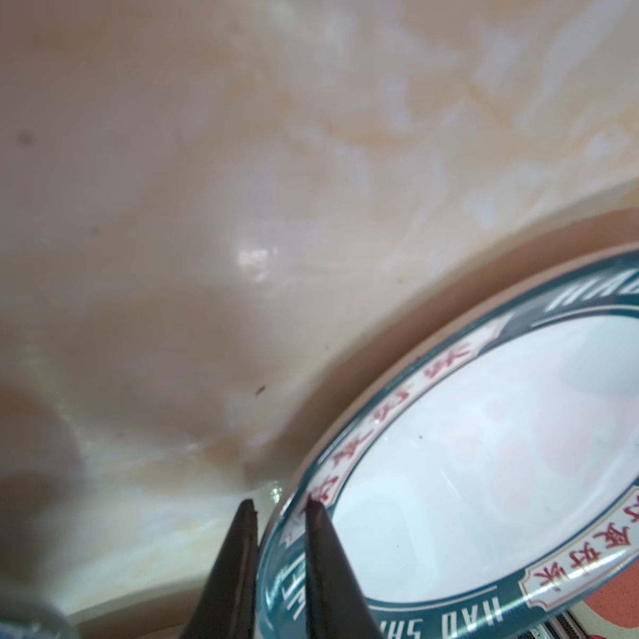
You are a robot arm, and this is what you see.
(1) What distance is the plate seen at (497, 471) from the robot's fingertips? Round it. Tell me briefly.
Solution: My estimate: 9 cm.
